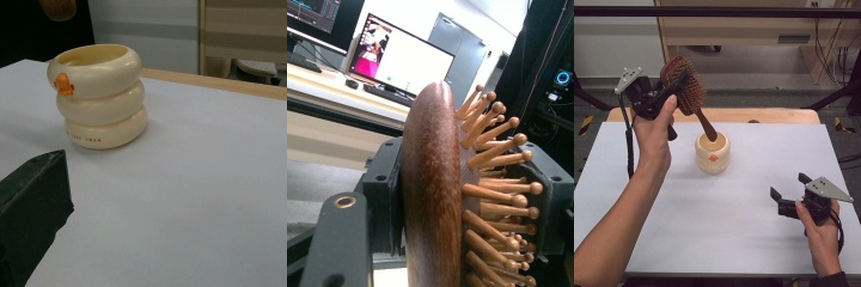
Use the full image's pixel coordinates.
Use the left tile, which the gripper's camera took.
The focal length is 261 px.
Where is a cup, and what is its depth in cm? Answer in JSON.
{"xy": [98, 97], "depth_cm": 26.4}
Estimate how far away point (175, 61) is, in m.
1.590
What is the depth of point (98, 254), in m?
0.197
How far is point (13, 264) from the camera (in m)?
0.062
